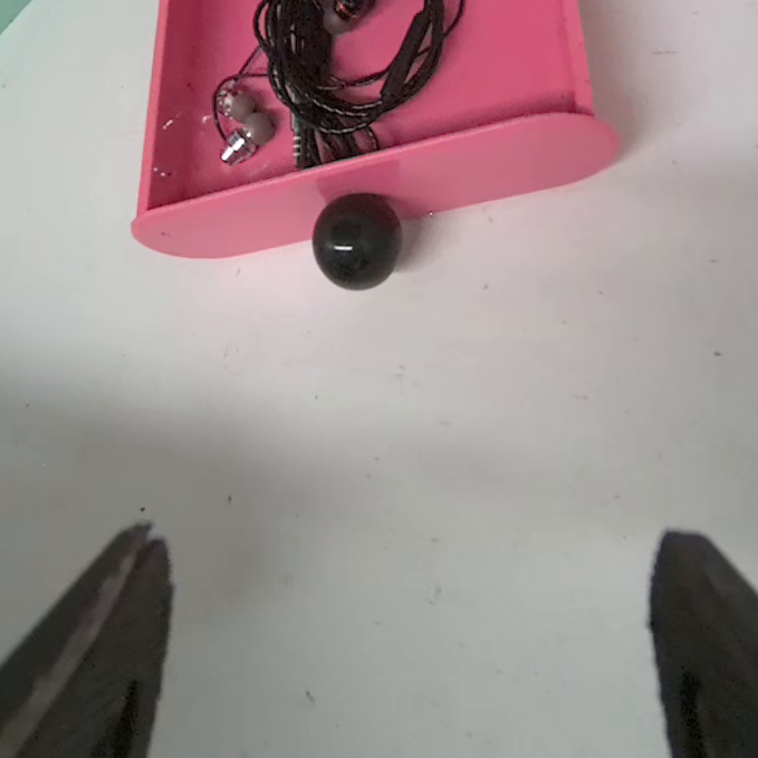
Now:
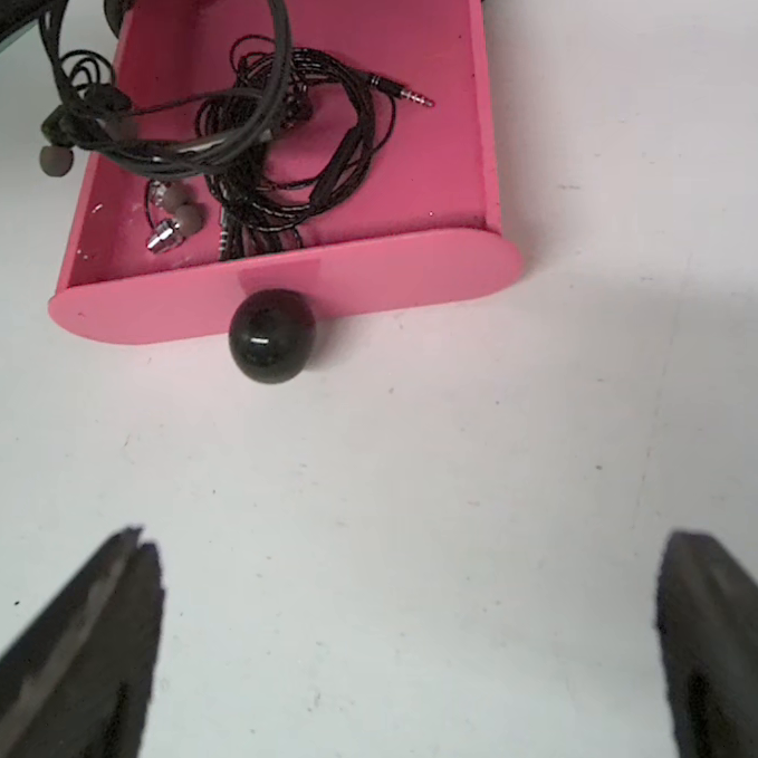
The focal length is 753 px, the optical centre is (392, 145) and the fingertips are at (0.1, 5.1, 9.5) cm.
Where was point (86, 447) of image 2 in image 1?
[187, 360]
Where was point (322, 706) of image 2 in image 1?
[443, 598]
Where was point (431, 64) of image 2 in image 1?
out of view
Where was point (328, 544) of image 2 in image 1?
[435, 444]
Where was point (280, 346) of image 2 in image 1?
[365, 252]
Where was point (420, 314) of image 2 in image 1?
[510, 205]
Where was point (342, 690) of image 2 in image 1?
[461, 583]
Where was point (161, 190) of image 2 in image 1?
[228, 99]
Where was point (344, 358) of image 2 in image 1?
[434, 257]
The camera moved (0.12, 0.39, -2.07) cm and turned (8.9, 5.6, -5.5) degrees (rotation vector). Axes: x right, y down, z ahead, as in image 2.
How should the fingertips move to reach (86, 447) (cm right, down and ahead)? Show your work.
In image 1: (187, 360)
Lens distortion: small, but non-square pixels can throw off triangulation
Estimated depth: about 29.1 cm
Right of the camera: about -11.9 cm
Down from the camera: about 10.9 cm
Offset = (right, down, depth) - fingertips = (-11.9, 10.9, 29.1) - (0.1, 5.1, 9.5) = (-12.0, 5.8, 19.6) cm
Between the fingers? no
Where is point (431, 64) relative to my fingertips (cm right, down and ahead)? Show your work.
In image 1: out of view, so can't triangulate
Estimated depth: about 33.5 cm
Right of the camera: about 1.7 cm
Down from the camera: about -3.4 cm
Offset = (right, down, depth) - fingertips = (1.7, -3.4, 33.5) - (0.1, 5.1, 9.5) = (1.6, -8.5, 24.0) cm
Between the fingers? no
